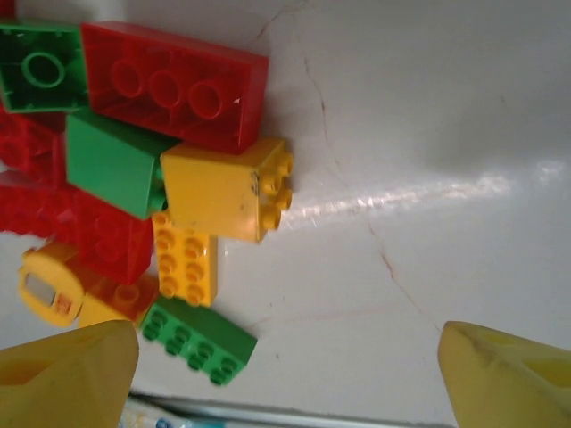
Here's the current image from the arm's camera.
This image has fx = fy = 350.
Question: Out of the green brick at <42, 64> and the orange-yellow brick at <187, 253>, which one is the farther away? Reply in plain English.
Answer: Of the two, the green brick at <42, 64> and the orange-yellow brick at <187, 253>, the farther is the orange-yellow brick.

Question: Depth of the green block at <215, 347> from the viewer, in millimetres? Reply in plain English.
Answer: The camera is separated from the green block at <215, 347> by 196 millimeters.

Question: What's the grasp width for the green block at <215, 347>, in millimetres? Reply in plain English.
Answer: Side to side, the width of the green block at <215, 347> is about 34 millimeters.

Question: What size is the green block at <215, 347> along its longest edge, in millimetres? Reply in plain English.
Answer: The maximum extent of the green block at <215, 347> is roughly 62 millimeters.

